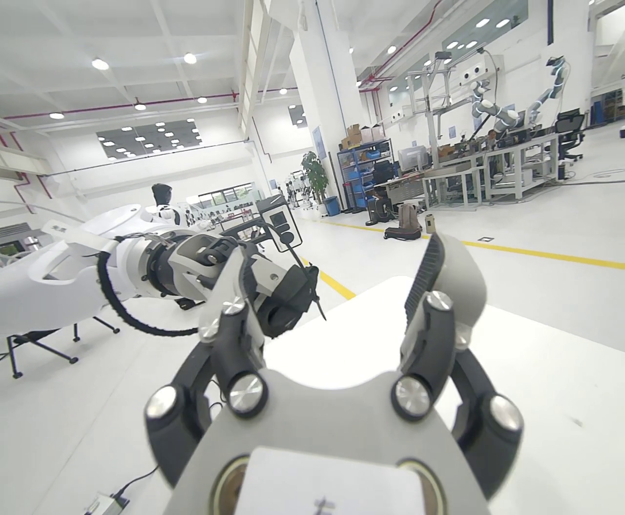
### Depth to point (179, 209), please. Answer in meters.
2.572 m

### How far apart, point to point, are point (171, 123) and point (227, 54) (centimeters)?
256.7 cm

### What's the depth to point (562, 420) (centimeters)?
30.3 cm

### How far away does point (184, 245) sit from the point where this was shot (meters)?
0.176 m

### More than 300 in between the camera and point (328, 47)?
no

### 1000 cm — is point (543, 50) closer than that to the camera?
yes

